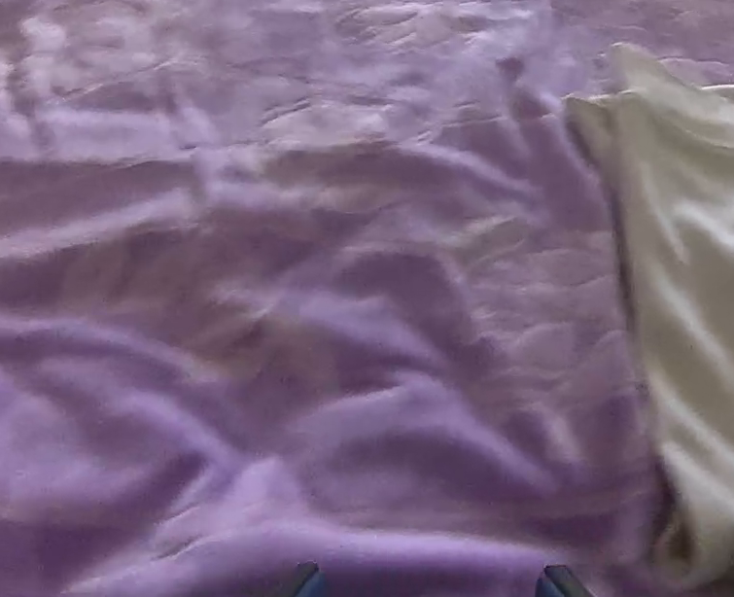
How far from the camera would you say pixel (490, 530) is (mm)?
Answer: The camera is 217 millimetres from pixel (490, 530).
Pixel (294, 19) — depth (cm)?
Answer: That's 39.5 centimetres.
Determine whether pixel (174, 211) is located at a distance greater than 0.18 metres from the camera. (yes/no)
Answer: Yes
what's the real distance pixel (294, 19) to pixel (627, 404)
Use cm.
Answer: Just about 28.3 centimetres.
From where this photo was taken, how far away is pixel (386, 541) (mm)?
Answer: 206 millimetres, roughly.
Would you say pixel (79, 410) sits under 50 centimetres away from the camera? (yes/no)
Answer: Yes
